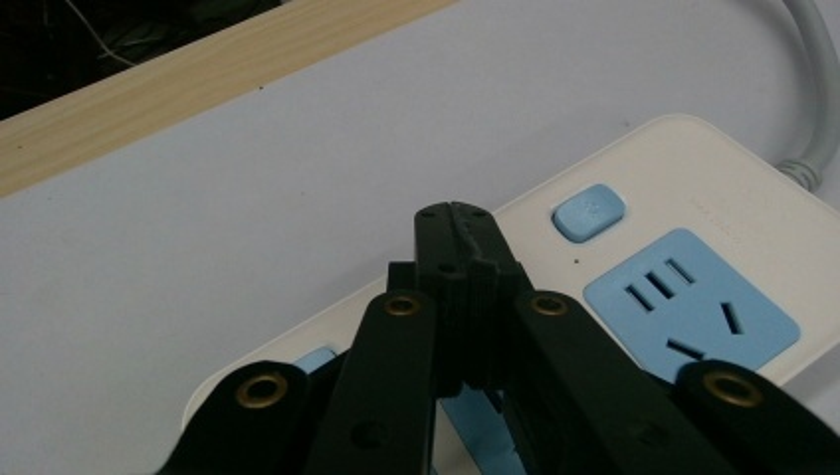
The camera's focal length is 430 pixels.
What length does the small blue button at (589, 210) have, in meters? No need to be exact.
Roughly 0.02 m.
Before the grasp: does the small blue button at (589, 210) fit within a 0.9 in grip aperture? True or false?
True.
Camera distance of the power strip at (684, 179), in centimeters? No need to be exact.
Roughly 12 cm.
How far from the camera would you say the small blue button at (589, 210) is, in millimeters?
Roughly 115 mm.
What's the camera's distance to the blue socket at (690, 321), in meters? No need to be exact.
Roughly 0.10 m.
